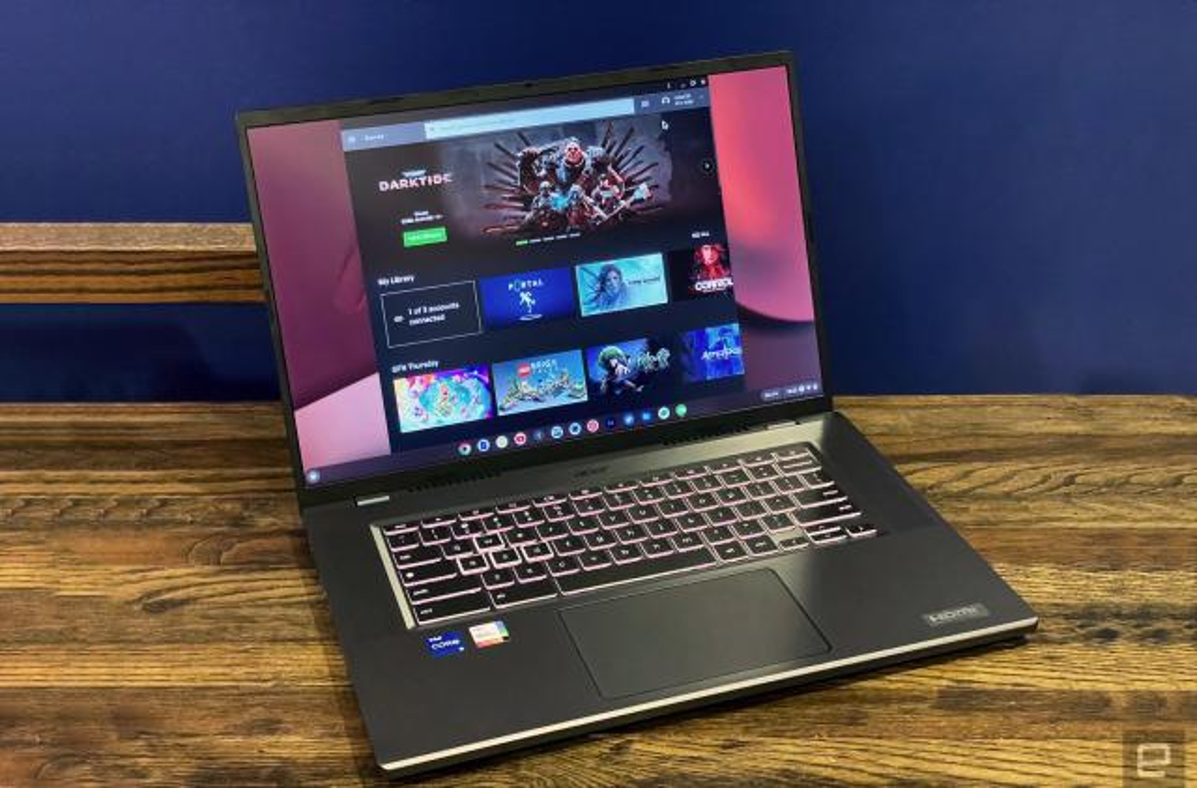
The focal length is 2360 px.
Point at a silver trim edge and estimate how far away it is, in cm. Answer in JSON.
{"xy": [706, 695], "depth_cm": 126.5}
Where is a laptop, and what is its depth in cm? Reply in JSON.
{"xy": [580, 412], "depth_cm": 146.0}
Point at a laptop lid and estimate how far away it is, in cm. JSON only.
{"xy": [535, 268], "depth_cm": 144.0}
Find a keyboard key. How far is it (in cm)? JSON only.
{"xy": [634, 571], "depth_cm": 135.3}
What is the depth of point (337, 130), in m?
1.40
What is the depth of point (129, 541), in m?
1.43
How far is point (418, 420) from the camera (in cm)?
142.7
